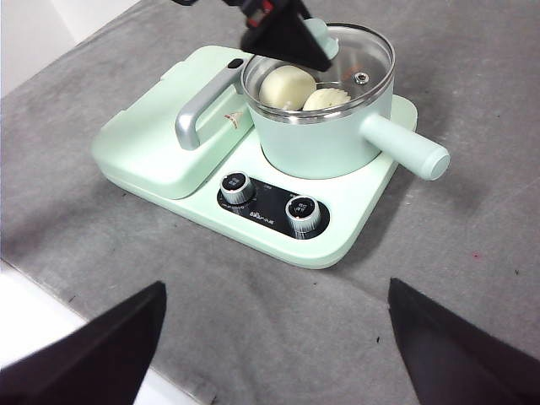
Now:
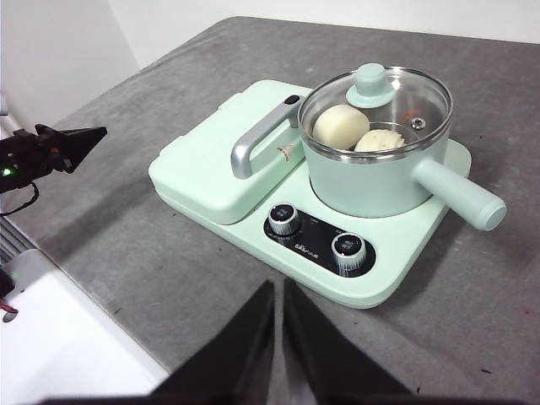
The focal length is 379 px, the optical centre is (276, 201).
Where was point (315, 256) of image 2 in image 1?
[271, 221]
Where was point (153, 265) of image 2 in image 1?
[106, 248]
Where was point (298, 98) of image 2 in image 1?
[241, 61]
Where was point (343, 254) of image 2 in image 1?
[298, 217]
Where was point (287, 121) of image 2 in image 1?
[232, 86]
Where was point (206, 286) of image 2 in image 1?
[163, 264]
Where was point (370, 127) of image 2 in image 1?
[317, 87]
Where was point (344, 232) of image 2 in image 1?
[297, 195]
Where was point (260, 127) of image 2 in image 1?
[204, 95]
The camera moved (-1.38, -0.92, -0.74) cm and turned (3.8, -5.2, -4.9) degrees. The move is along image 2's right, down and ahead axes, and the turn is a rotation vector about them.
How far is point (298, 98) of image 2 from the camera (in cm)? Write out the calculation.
In image 1: (241, 61)
Lens distortion: small
Corrected for the turn = (241, 61) rotated by (-3.8, 5.2, 4.9) degrees = (287, 88)
Shift in x = 287 - 298 = -11 px
Pixels from centre = 287 - 276 = 11 px
Depth = (focal length * move right - pixels from centre * move ahead) / shift = (379 * (-1.38) - 11 * (-0.74)) / (-11) = (-523.02 - (-8.14)) / (-11) = -514.88 / (-11) = 46.8 cm
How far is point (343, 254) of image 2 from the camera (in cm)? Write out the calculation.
In image 1: (298, 217)
Lens distortion: small
Corrected for the turn = (298, 217) rotated by (-3.8, 5.2, 4.9) degrees = (330, 246)
Shift in x = 330 - 343 = -13 px
Pixels from centre = 330 - 276 = 54 px
Depth = (focal length * move right - pixels from centre * move ahead) / shift = (379 * (-1.38) - 54 * (-0.74)) / (-13) = (-523.02 - (-39.96)) / (-13) = -483.06 / (-13) = 37.2 cm
